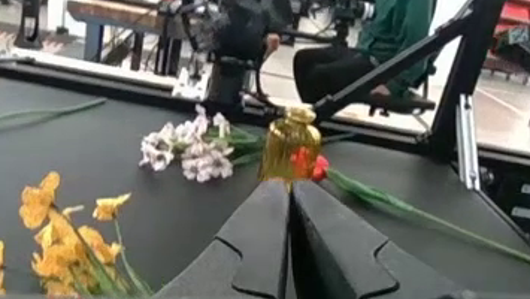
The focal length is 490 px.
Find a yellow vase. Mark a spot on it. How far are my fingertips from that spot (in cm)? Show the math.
Where the fingertips would meet: pixel (293, 204), depth ≈ 11.0 cm
Yellow vase: pixel (293, 142), depth ≈ 50.8 cm
Ahead = object depth - fingertip depth = 50.8 - 11.0 = 39.8 cm
Right of the fingertips ≈ 3.7 cm
Down from the fingertips ≈ 0.5 cm
Distance = √(ahead² + right² + down²) = √(39.8² + 3.7² + 0.5²) = 40.0 cm
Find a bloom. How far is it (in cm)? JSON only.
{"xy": [38, 198], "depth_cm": 30.4}
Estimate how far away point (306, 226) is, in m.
0.086
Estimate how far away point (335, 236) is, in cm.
7.6
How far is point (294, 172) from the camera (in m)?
0.519
